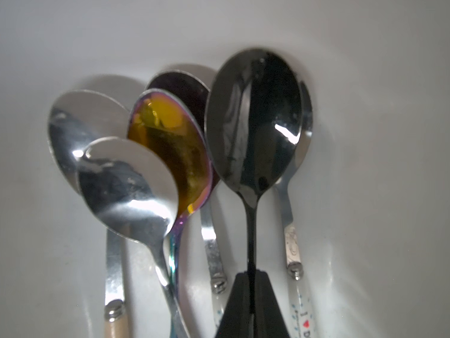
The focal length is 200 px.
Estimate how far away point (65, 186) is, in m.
0.090
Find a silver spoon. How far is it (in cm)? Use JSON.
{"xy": [127, 185], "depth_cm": 7.7}
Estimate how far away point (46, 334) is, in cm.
10.0
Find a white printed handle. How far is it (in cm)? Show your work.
Pixel: (302, 319)
Edges: (291, 314), (313, 310)
Apparent size = sqrt((313 - 291)**2 + (314 - 310)**2) = 22 px
Real size ~ 1.3 cm
Distance from the camera = focal length * real size / apparent size = 200 * 1.3 / 22 = 11.8 cm
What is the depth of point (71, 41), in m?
0.082
